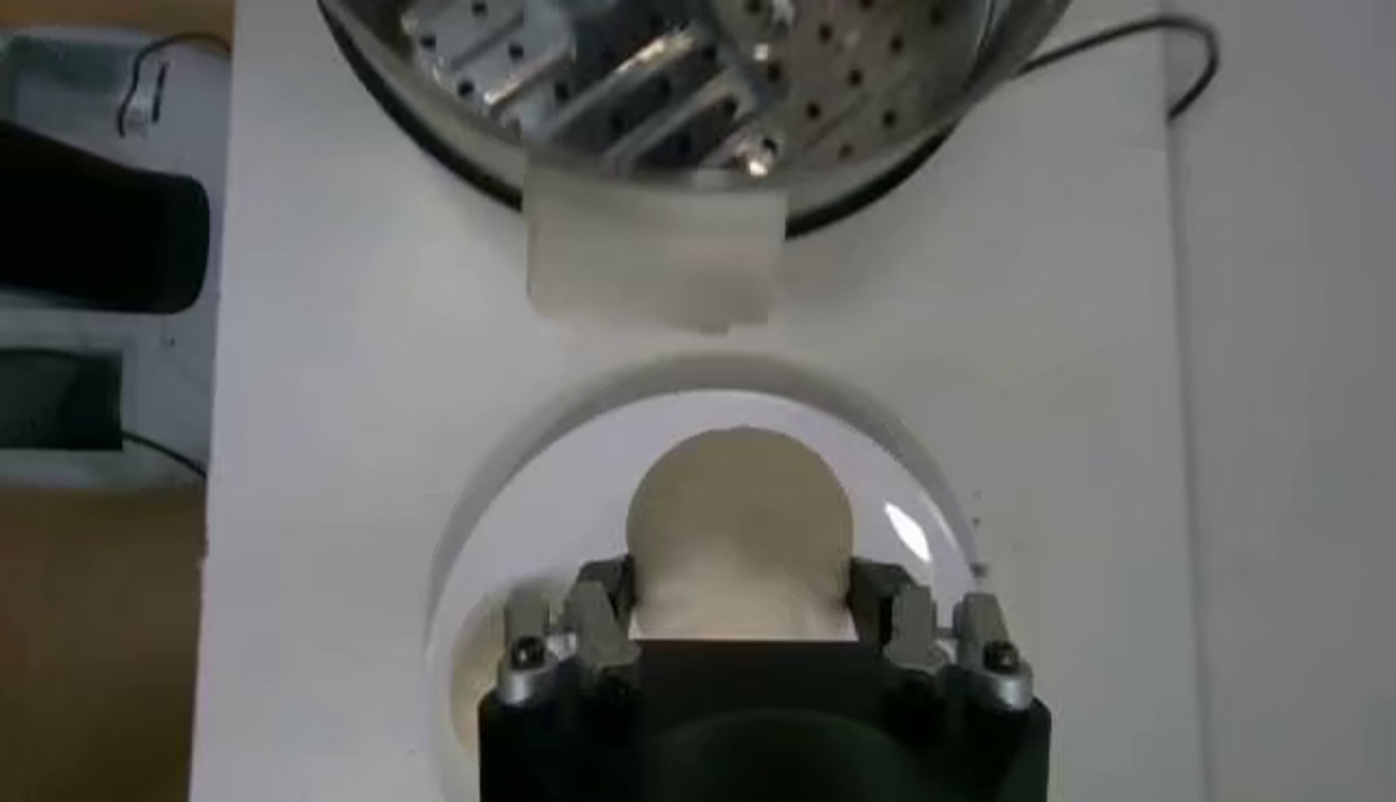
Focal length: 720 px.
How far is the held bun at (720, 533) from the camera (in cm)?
23.3
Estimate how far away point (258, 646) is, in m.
0.385
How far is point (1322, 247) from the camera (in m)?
0.419
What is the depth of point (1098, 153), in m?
0.476
